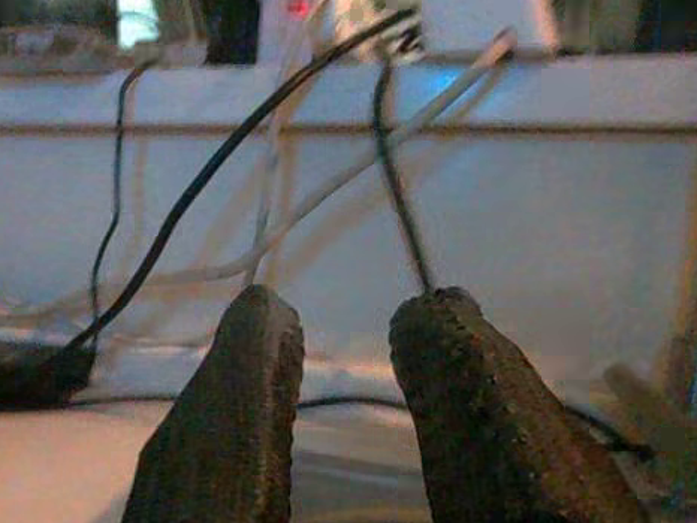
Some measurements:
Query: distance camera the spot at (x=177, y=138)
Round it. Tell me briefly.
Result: 40 centimeters.
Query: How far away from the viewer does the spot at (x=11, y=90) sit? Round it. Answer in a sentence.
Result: The camera is 41 centimeters from the spot at (x=11, y=90).
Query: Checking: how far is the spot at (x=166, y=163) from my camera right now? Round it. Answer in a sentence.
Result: Its depth is about 40 centimeters.
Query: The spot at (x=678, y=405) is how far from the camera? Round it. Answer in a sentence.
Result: It's 33 centimeters away.
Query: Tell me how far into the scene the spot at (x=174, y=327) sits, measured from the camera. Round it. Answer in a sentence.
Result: That's 43 centimeters.
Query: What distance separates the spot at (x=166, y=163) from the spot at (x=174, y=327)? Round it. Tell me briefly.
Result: Around 12 centimeters, point to point.
